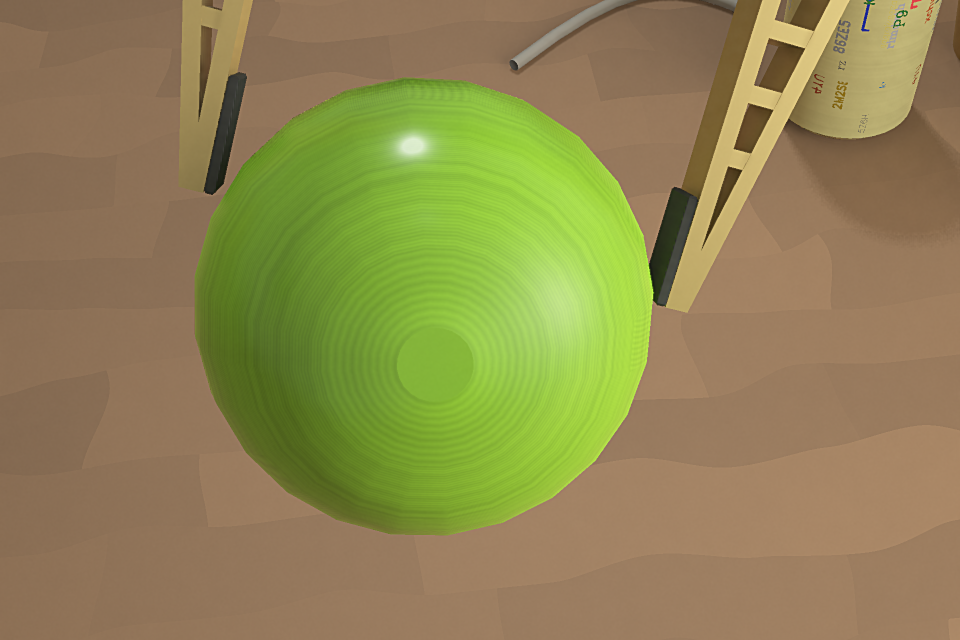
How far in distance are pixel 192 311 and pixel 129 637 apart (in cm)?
15.5

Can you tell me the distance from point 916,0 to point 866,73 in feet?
0.130

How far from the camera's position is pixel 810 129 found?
0.573 metres

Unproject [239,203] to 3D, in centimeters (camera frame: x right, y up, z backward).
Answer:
(-3.9, 1.9, -19.1)

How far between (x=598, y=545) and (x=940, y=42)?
1.177 feet

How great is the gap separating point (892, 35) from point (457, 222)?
410mm

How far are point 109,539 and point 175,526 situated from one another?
0.025m

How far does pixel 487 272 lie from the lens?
0.580ft

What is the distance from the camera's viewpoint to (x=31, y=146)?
60.3 centimetres

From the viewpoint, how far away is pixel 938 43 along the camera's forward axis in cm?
62.4

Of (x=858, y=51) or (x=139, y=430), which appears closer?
(x=139, y=430)

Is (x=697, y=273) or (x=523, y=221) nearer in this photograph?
(x=523, y=221)

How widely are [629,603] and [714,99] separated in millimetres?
249

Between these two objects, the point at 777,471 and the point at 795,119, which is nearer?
the point at 777,471

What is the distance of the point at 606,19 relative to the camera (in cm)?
65.2

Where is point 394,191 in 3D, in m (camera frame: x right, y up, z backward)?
(-0.013, 0.019, -0.178)

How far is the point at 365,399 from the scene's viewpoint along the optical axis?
179 millimetres

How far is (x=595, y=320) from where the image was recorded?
0.185 meters

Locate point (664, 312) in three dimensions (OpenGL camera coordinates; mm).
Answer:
(80, 3, -510)

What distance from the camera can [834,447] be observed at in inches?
18.11

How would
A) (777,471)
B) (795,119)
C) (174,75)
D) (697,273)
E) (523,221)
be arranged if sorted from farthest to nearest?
1. (174,75)
2. (795,119)
3. (777,471)
4. (697,273)
5. (523,221)

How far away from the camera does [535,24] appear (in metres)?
0.652

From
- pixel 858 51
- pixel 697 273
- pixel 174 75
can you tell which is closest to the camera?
pixel 697 273
